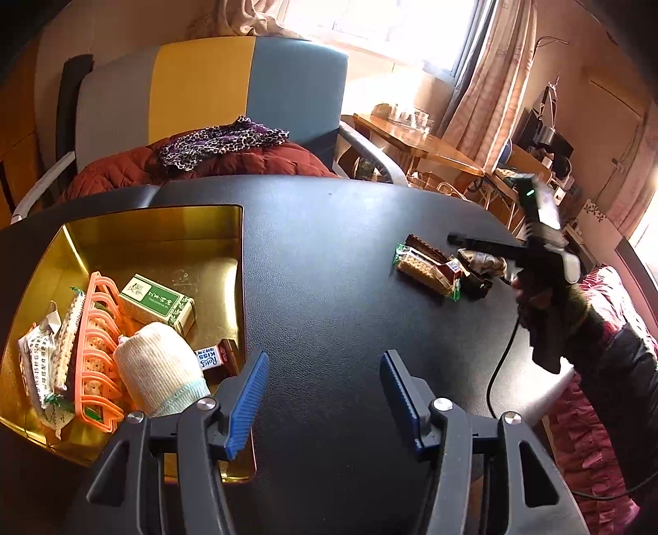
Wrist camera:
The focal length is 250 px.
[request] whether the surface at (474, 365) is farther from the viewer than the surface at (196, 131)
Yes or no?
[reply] no
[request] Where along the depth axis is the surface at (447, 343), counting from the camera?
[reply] 27.8 centimeters
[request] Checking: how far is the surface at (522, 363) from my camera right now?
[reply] 27.8 centimeters
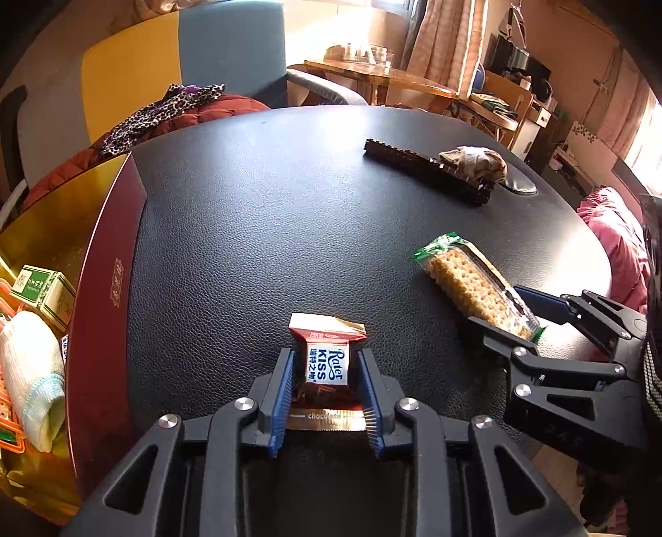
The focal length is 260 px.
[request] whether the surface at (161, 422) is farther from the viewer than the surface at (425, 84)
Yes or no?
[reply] no
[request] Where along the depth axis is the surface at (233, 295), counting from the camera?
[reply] 15.0 centimeters
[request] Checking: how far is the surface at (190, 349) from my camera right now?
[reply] 12.7 centimeters
